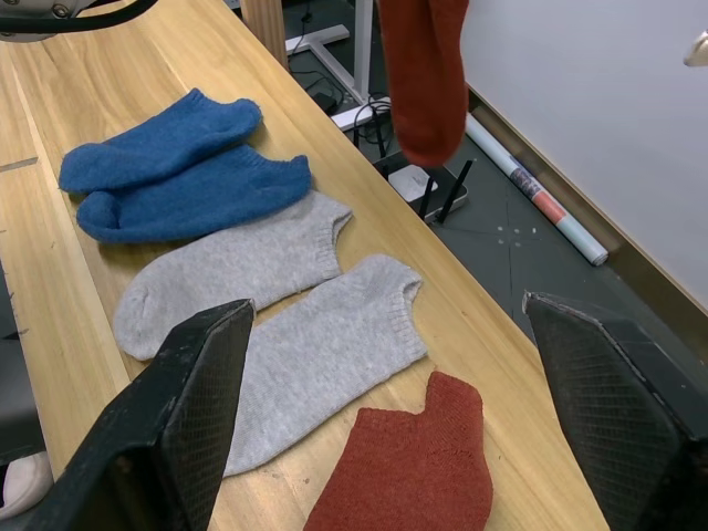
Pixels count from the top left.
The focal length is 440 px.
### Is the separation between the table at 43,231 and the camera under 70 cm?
Yep

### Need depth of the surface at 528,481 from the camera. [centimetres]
23.7 cm

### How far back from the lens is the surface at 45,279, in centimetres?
32.4 cm

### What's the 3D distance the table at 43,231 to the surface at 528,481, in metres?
0.401 m

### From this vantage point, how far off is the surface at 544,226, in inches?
44.7 in

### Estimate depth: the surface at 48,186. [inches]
14.9 in

